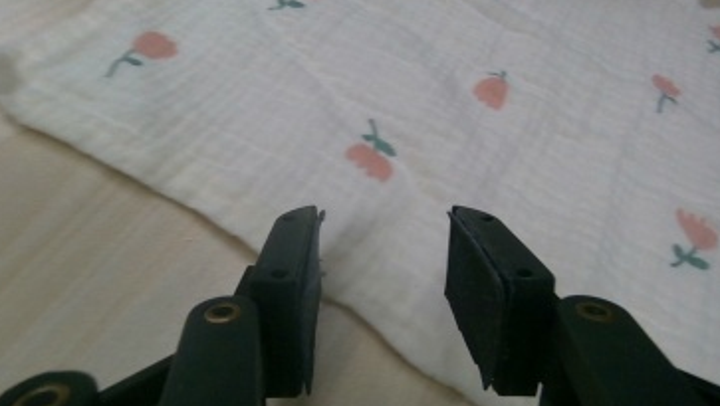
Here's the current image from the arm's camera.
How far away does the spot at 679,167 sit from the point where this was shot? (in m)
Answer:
About 0.20 m.
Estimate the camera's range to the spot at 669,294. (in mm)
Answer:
It's about 160 mm away.
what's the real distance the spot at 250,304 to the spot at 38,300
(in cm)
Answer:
About 9 cm apart.
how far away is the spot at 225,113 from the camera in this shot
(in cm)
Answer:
It's 16 cm away.
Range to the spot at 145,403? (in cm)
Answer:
The spot at 145,403 sits about 6 cm away.
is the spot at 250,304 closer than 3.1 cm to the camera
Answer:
no
